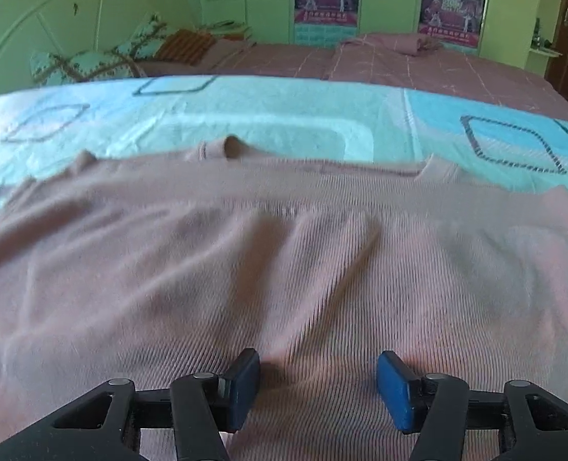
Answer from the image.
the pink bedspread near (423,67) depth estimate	51.5 inches.
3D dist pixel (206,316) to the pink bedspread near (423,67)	56.2 inches.
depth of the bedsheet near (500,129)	14.5 inches.
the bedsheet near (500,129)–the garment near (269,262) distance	12.8 inches.
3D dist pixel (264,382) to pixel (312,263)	3.0 inches.
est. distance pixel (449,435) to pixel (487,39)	98.2 inches.
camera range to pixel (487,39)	74.2 inches.
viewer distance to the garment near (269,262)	8.0 inches.
